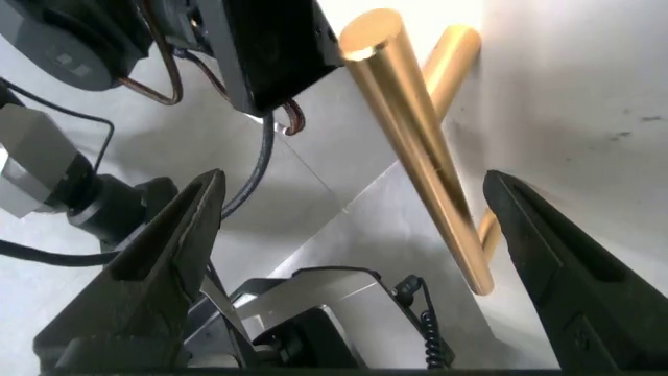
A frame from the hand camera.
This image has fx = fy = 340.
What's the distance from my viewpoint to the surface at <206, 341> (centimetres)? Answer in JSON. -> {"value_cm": 50.2}
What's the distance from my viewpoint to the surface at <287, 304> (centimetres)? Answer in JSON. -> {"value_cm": 81.9}
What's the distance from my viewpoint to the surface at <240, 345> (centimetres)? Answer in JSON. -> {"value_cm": 55.2}
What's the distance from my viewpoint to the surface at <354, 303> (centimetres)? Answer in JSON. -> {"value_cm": 77.8}
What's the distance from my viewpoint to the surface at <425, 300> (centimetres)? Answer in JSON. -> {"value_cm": 78.3}
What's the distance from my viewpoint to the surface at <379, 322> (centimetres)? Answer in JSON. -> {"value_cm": 75.0}
